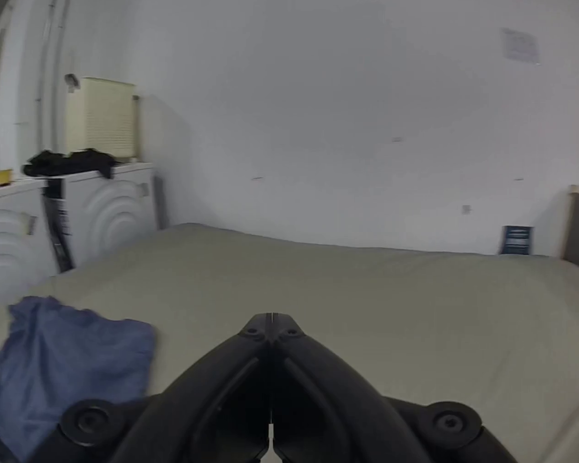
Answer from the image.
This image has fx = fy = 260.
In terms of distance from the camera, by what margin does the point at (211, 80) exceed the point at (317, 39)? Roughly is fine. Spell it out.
Twenty centimetres
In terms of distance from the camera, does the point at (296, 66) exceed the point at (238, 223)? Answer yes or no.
No
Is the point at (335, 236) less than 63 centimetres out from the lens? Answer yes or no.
No
